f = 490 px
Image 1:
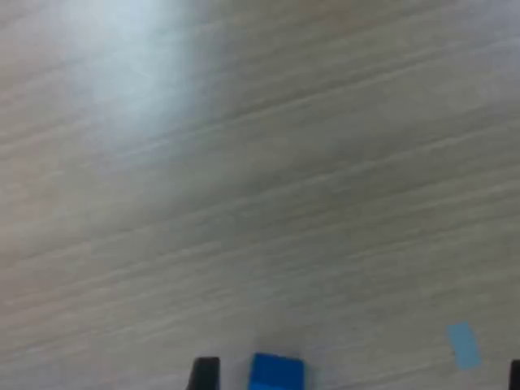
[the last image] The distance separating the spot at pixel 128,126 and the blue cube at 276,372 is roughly 13 cm.
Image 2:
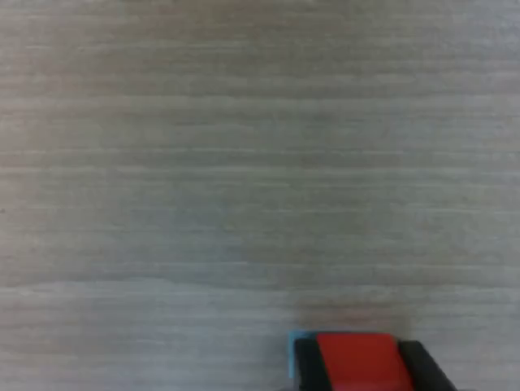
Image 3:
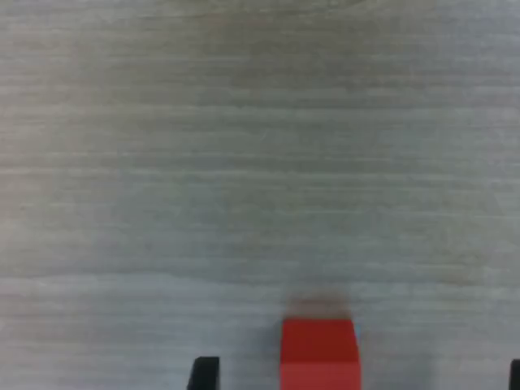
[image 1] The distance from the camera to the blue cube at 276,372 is 23 cm.
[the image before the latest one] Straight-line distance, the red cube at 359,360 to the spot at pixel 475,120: 8 cm.
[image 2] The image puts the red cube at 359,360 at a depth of 15 cm.
